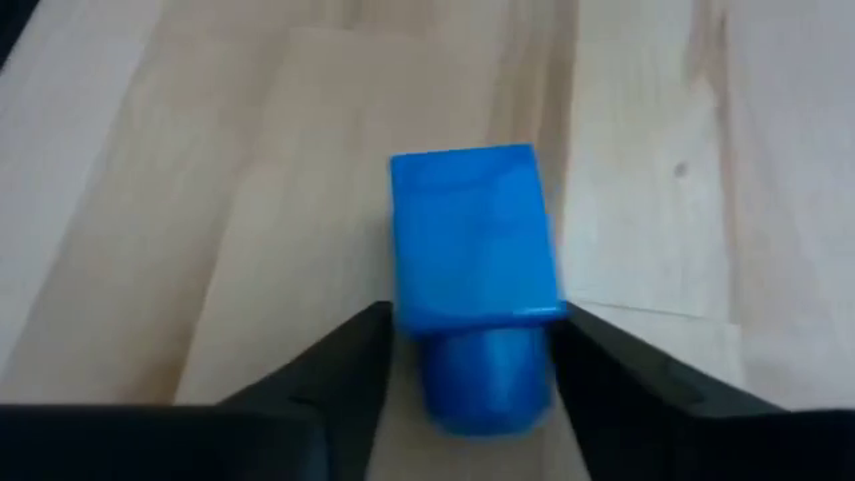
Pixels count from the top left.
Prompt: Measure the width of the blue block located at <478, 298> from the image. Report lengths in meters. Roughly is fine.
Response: 0.03 m.

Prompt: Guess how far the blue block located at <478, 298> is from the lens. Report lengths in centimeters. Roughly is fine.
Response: 8 cm.

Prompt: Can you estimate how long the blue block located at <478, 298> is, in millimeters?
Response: 58 mm.

